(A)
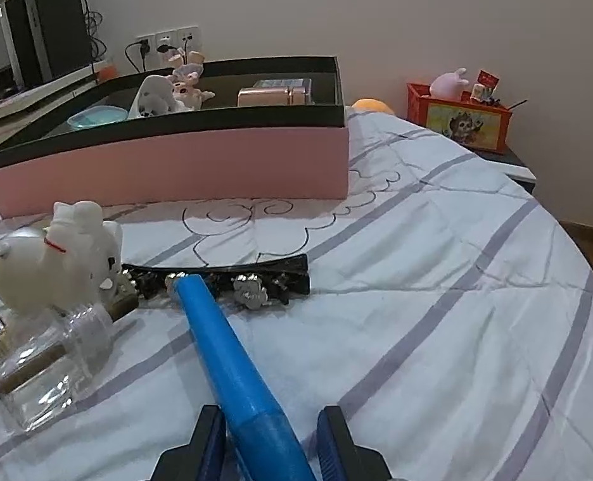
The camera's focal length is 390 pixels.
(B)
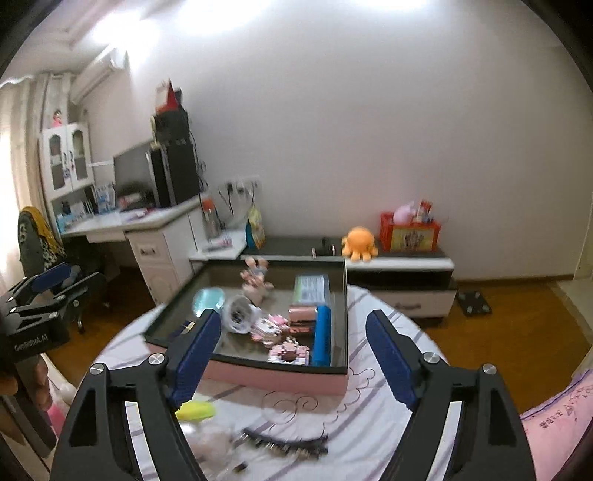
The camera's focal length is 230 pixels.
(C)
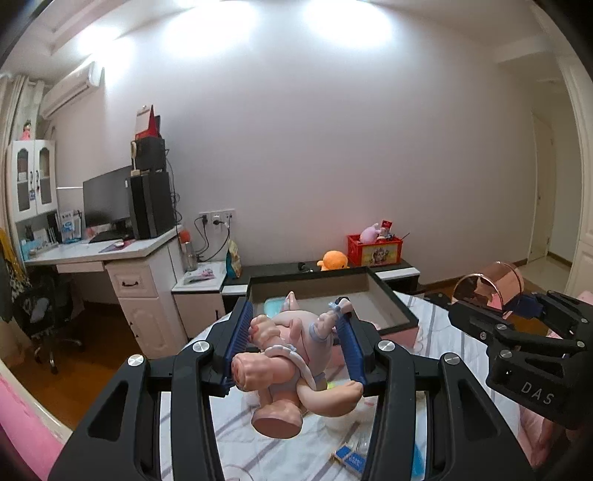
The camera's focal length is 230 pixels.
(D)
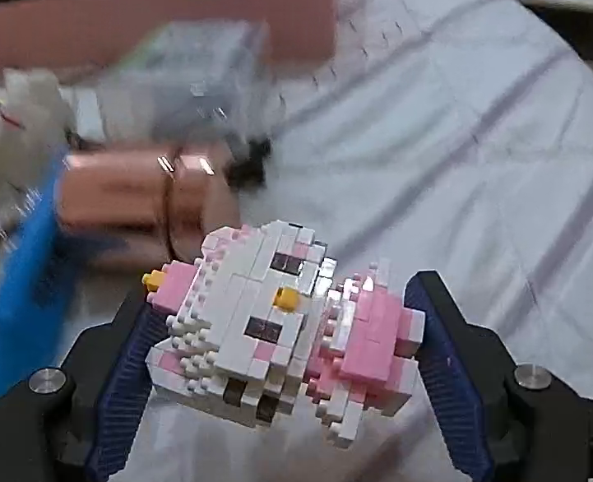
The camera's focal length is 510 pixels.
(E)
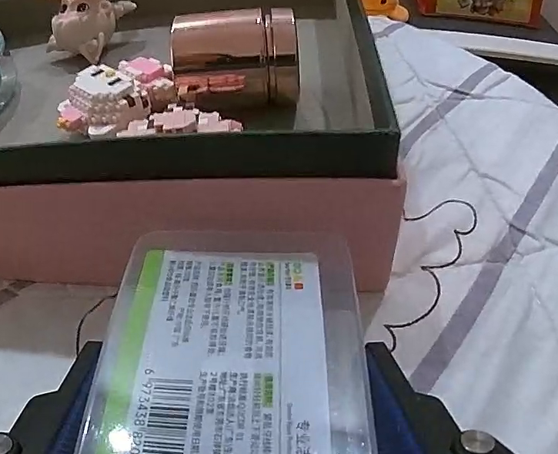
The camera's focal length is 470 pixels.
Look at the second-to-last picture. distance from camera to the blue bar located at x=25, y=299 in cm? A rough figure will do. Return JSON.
{"value_cm": 14}
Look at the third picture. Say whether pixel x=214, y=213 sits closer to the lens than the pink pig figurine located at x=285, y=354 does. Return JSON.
{"value": false}
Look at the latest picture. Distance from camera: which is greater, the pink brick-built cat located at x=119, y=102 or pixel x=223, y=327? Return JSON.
{"value": "pink brick-built cat located at x=119, y=102"}
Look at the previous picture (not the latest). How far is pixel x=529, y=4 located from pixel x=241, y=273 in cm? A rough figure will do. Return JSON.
{"value_cm": 115}
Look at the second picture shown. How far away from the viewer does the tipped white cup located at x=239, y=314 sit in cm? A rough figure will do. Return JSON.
{"value_cm": 32}
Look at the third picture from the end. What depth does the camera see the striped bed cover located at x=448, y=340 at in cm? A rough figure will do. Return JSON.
{"value_cm": 30}
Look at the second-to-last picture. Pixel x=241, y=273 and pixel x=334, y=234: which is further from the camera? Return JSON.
{"value": "pixel x=334, y=234"}
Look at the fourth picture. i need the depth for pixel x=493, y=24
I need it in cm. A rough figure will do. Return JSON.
{"value_cm": 27}
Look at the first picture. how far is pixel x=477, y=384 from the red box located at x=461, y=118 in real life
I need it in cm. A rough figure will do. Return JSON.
{"value_cm": 120}
